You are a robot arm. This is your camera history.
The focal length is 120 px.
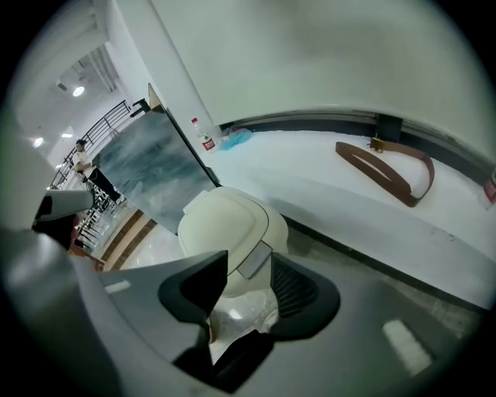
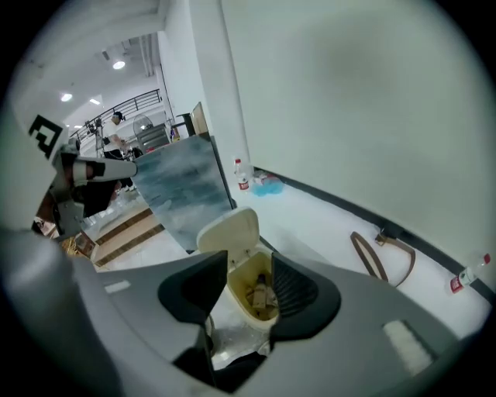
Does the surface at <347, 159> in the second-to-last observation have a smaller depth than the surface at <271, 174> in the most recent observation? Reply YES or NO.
YES.
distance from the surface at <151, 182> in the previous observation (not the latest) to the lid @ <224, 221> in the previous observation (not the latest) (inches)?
25.7 inches.
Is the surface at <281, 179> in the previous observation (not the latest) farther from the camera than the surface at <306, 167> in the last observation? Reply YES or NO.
NO.
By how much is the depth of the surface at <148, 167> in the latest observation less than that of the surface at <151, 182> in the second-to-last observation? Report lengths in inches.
3.6 inches.
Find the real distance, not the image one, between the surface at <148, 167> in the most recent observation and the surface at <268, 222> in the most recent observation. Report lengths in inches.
27.3 inches.
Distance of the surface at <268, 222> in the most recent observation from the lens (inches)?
22.2 inches.
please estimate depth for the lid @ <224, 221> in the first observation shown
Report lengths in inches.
9.8 inches.
